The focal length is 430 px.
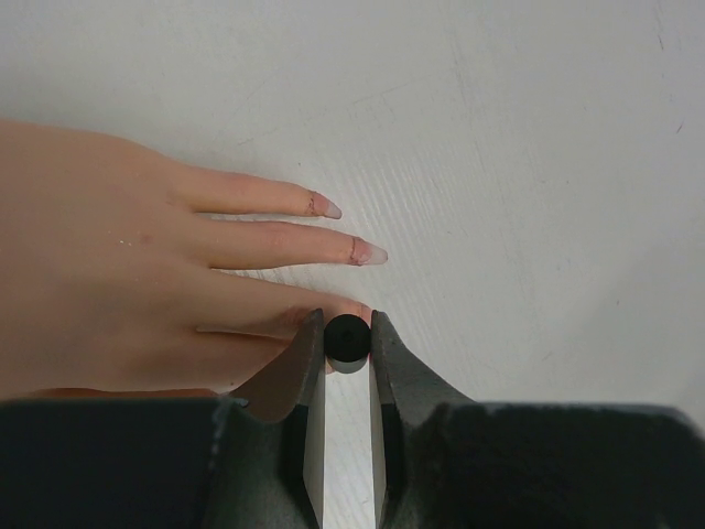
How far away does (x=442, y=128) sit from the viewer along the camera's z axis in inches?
8.36

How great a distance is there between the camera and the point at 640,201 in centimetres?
31.4

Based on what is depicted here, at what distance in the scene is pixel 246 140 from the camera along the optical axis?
16.2 cm

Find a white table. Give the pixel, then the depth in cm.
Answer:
(529, 165), 24.8 cm

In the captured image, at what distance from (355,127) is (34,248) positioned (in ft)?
0.420

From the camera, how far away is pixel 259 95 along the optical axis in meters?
0.164

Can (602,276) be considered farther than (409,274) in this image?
Yes

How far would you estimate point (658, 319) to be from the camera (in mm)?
334

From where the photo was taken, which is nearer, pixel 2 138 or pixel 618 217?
pixel 2 138

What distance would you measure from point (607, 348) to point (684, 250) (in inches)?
5.19

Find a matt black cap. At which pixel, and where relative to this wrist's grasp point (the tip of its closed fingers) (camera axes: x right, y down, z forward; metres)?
(347, 345), offset (-0.001, 0.006, -0.013)

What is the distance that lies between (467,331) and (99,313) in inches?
6.77

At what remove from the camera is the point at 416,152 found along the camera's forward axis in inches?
8.05

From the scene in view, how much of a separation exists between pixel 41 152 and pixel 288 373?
7.8cm

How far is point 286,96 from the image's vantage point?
17.0cm

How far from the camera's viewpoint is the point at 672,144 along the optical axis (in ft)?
1.105

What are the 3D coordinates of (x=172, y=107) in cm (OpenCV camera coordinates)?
(-6.3, -5.7, 14.8)

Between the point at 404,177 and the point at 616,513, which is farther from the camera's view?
the point at 404,177

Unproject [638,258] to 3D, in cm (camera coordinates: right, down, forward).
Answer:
(20.8, -1.0, 31.5)
